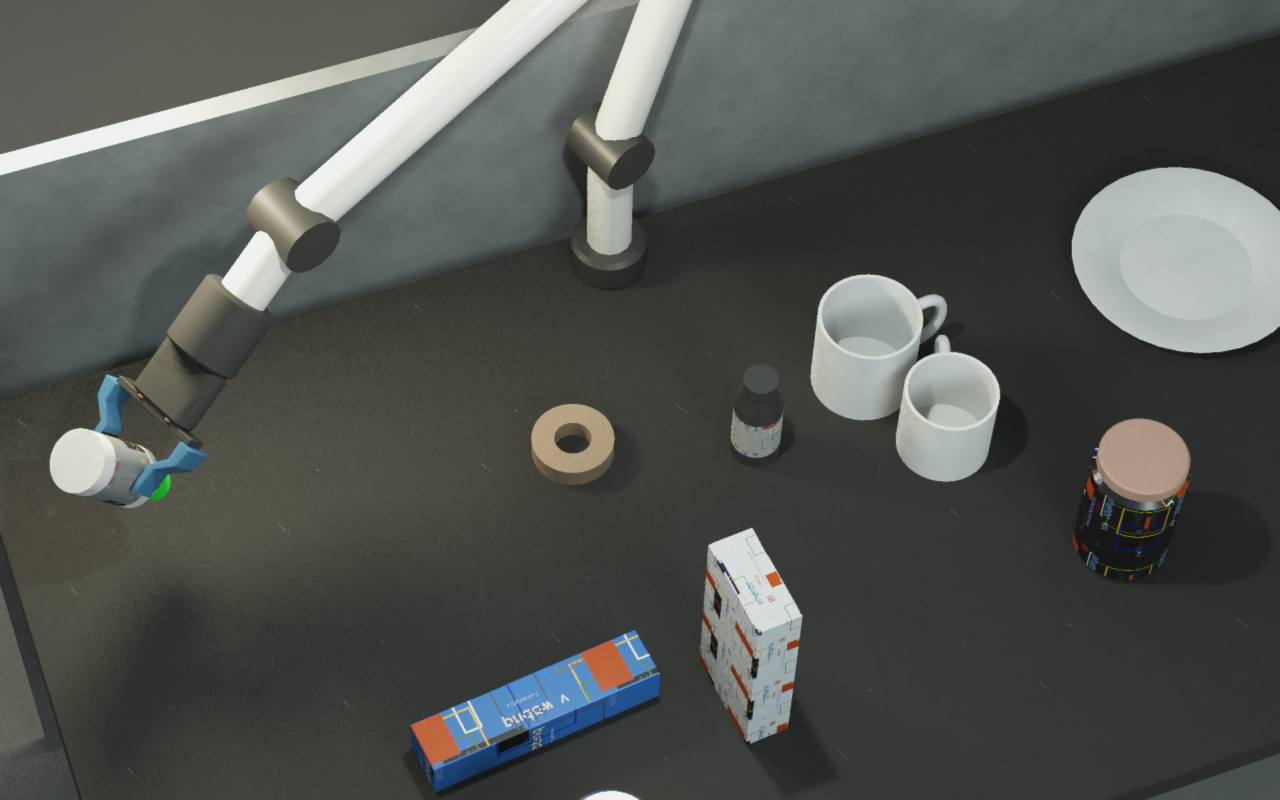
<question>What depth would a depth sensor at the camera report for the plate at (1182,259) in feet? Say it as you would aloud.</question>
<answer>Nine feet</answer>
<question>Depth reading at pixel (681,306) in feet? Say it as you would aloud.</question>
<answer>Nine feet</answer>
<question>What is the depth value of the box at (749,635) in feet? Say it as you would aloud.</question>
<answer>Eight feet</answer>
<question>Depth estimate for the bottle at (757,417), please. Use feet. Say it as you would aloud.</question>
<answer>Eight feet</answer>
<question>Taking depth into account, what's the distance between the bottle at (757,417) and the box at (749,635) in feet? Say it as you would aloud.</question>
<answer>One foot</answer>
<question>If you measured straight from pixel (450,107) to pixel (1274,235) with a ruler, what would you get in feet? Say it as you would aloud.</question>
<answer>Three feet</answer>
